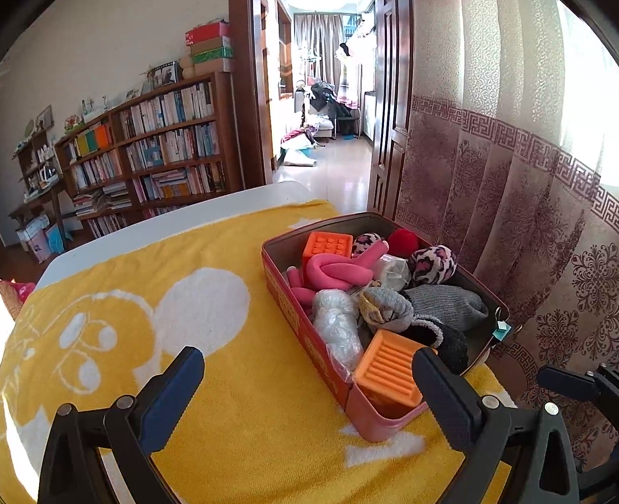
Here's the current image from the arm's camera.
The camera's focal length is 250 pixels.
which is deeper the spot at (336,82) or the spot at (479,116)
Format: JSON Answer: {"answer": "spot at (336,82)"}
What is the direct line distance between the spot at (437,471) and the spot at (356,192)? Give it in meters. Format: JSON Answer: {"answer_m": 2.39}
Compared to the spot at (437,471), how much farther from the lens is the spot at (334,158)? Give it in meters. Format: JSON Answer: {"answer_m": 3.19}
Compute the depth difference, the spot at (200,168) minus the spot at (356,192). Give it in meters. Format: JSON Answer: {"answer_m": -0.94}
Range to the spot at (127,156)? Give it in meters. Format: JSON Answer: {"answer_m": 1.33}
